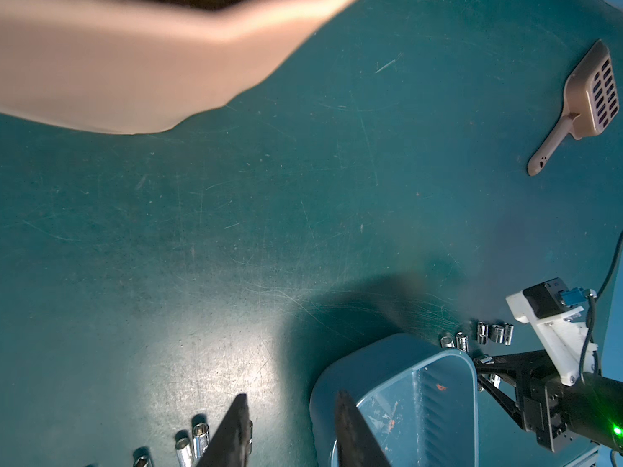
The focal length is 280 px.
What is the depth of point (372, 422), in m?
0.31
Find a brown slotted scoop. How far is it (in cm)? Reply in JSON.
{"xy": [590, 95], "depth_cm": 34.8}
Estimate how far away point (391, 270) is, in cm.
29.2
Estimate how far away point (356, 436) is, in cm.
7.0
